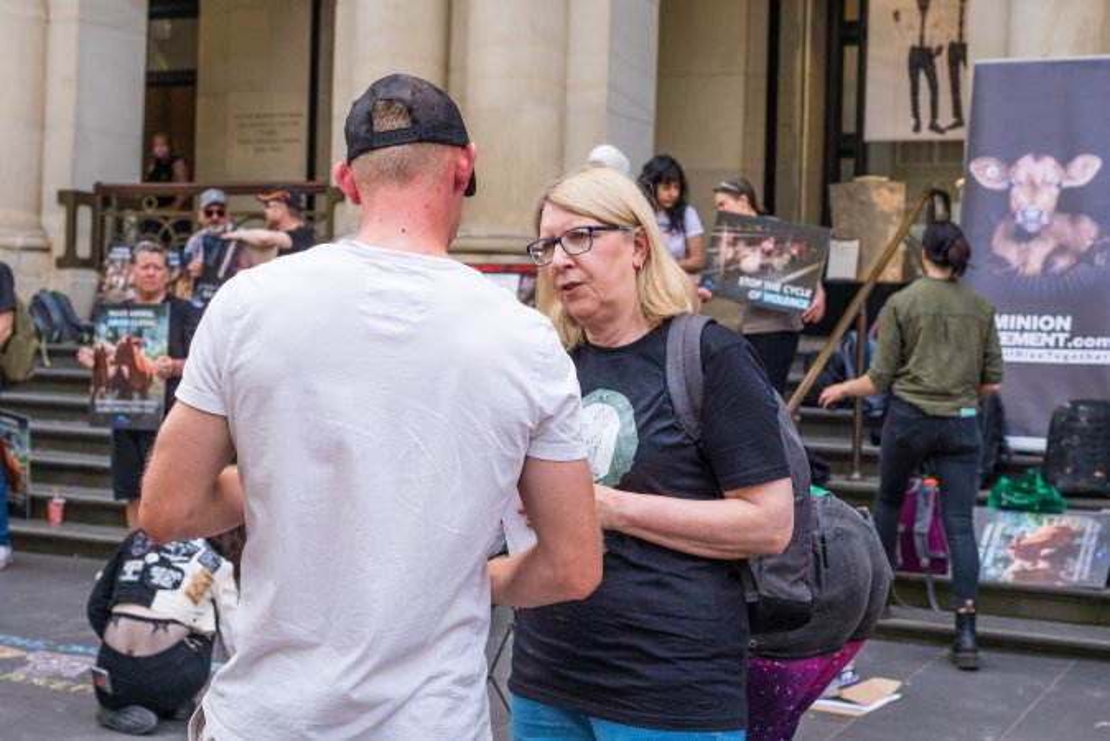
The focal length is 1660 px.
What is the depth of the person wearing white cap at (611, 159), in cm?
870.3
